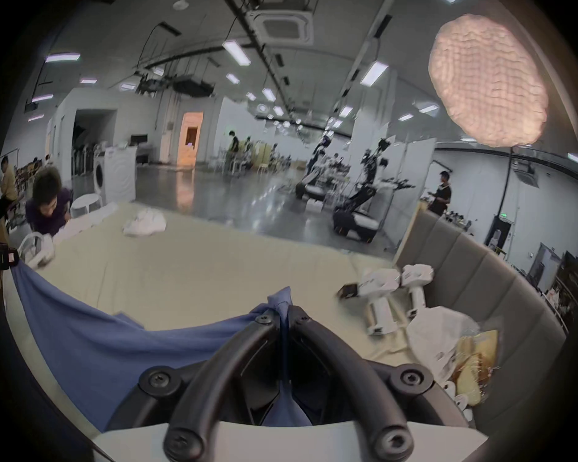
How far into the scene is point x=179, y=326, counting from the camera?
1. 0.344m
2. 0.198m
1.

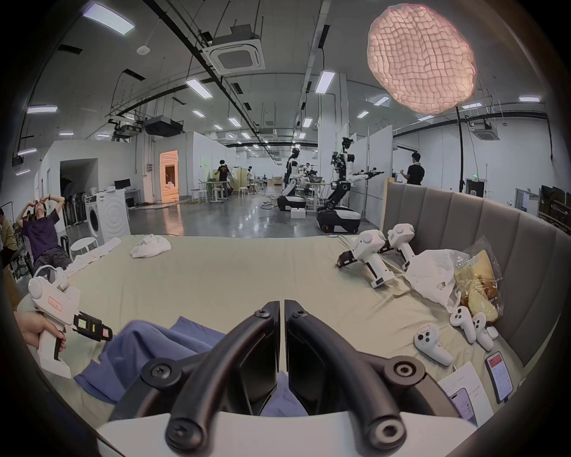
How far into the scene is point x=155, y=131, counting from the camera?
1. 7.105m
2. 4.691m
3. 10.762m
2.

